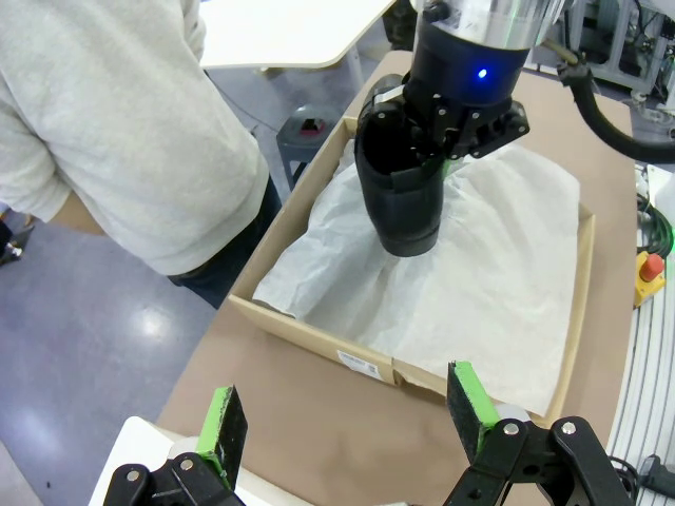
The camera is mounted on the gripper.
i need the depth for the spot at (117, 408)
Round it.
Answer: About 61 in.
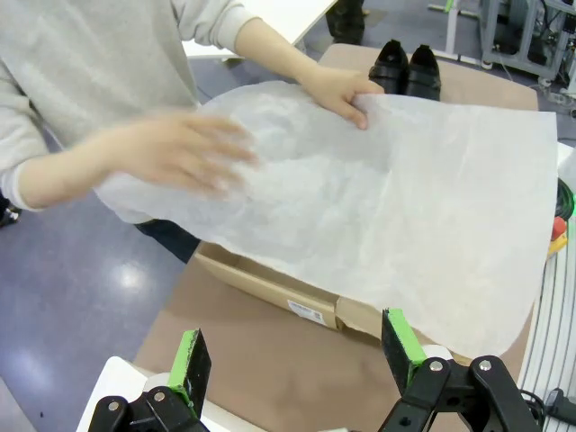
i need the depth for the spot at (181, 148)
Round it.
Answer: About 13 in.
